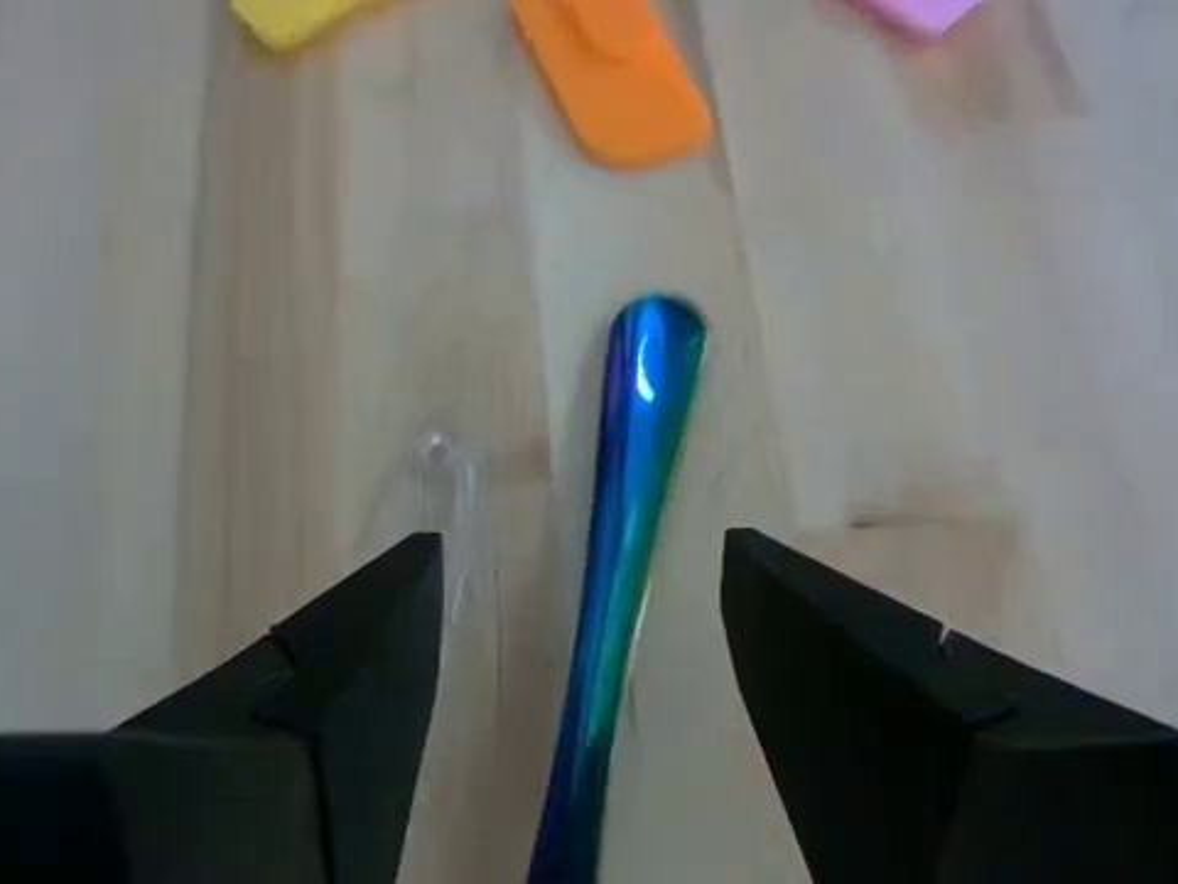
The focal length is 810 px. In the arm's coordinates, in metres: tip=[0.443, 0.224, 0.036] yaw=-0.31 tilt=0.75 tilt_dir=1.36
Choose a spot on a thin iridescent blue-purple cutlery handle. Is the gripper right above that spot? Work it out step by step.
Thin iridescent blue-purple cutlery handle: pixel (634, 492)
Spot straight below the gripper: (603, 625)
Error right in the image ≈ 0.007 m
Error up in the image ≈ 0.025 m
Image right, in the arm's axes = (cos(yaw), sin(yaw)) = (cos(-0.31), sin(-0.31)) = (0.952, -0.305)
Image up, in the arm's axes = (-sin(yaw), cos(yaw)) = (0.305, 0.952)
Move = error right × image right + error up × image up = 0.007 × (0.952, -0.305) + 0.025 × (0.305, 0.952) = (0.014, 0.022) m
New position = tip + move = (0.443, 0.224) + (0.014, 0.022) = (0.457, 0.246) m
Length of the move = √(0.014² + 0.022²) = 0.026 m
Lined up (within 0.02 m)? 0.026 ≥ 0.02, so no
